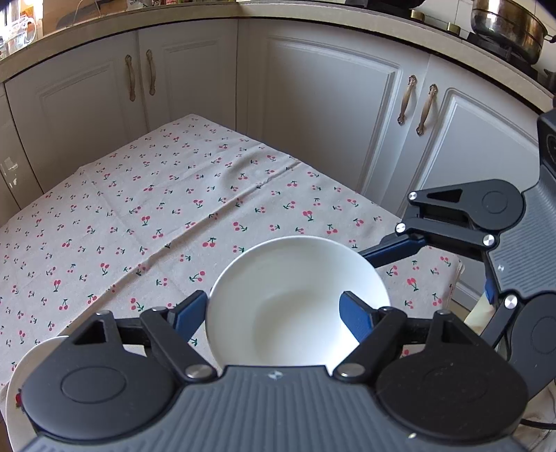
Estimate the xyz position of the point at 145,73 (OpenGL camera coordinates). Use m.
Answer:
(-0.367, 0.453, -0.561)

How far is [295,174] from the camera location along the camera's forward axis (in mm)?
384

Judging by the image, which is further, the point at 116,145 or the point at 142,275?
the point at 116,145

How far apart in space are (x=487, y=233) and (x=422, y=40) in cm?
53.0

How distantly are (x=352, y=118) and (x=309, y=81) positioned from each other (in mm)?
174

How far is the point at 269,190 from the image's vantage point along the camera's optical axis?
13.97 inches

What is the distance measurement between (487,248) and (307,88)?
75.1 centimetres

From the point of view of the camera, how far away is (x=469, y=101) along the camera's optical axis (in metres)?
0.413

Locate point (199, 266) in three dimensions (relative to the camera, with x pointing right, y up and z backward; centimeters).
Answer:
(-8.1, -3.5, -26.6)

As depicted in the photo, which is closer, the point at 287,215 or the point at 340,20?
the point at 287,215

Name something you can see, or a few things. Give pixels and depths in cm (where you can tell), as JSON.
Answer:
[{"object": "cherry-print tablecloth", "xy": [156, 215], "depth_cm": 31.4}, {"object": "metal pot", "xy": [507, 24]}, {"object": "white bowl", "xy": [295, 292], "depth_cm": 18.3}]

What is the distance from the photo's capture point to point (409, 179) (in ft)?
2.130

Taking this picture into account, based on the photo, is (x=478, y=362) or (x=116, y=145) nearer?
(x=478, y=362)

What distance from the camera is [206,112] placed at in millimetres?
834

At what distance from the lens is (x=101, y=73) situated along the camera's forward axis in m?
0.461

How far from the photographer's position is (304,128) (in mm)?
801

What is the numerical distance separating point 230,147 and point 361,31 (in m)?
0.469

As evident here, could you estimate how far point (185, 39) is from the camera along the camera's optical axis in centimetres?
57.8
